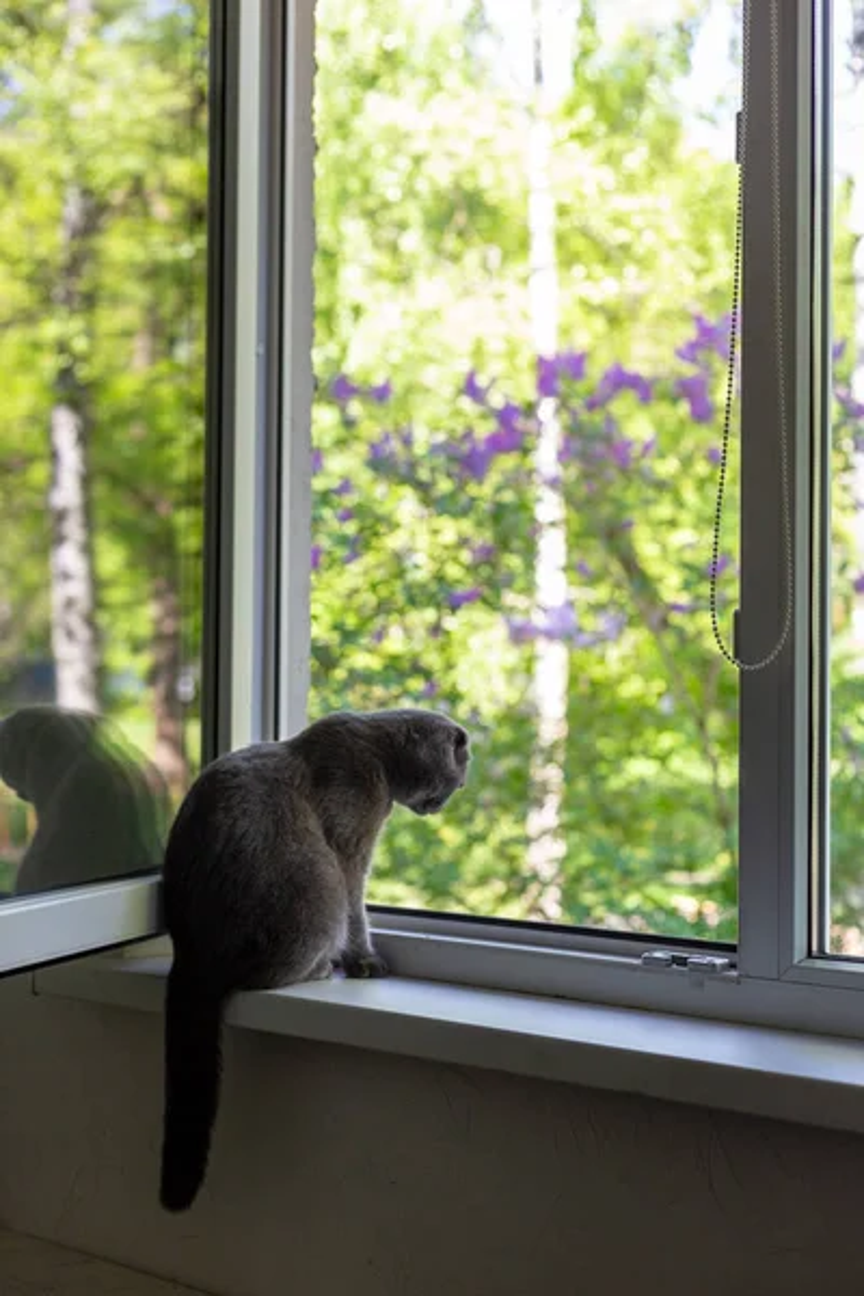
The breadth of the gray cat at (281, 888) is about 23 centimetres.
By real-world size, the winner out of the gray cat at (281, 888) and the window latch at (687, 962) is the gray cat.
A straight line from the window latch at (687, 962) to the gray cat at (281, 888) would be 38 centimetres long.
